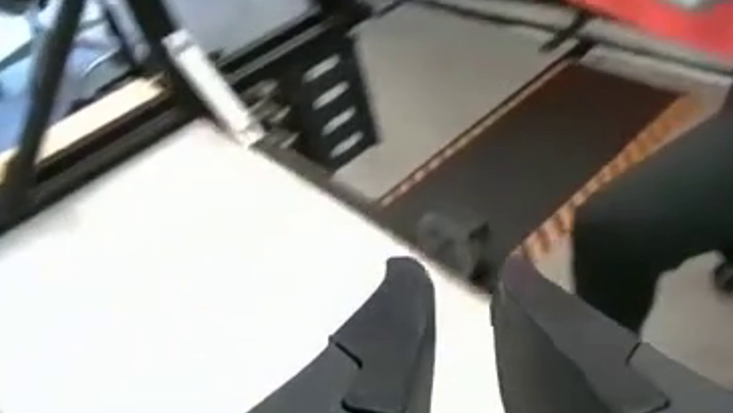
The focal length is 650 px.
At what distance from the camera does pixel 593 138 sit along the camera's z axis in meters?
1.904

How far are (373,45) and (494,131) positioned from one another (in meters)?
0.866

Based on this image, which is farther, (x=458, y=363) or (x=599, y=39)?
(x=599, y=39)

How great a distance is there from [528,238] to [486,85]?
787 millimetres

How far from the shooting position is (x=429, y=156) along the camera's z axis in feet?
6.638

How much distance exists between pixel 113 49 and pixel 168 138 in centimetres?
234.3

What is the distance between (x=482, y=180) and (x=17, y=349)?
1.470 metres

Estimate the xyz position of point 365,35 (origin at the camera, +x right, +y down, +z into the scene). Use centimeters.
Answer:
(-0.2, -73.1, 276.5)

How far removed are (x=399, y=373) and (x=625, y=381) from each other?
0.074 feet

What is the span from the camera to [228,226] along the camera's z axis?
621 millimetres

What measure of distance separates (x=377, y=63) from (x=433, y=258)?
7.002 ft

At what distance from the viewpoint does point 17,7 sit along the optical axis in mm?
2557

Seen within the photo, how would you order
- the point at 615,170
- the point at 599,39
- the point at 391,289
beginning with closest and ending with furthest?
the point at 391,289 → the point at 615,170 → the point at 599,39

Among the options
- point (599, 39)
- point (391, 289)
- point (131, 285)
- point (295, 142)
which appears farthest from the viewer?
point (599, 39)

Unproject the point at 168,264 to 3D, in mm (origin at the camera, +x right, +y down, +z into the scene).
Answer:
(-177, 52, 597)

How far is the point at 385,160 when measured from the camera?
205.9 centimetres

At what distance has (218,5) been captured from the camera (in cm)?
317.3

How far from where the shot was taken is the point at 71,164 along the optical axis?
0.744 m

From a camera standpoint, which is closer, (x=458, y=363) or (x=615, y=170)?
(x=458, y=363)

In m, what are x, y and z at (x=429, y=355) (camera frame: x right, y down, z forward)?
(0.008, 0.019, 0.084)

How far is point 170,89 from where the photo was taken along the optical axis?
773mm

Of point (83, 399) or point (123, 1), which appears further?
point (123, 1)

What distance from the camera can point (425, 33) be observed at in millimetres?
2668
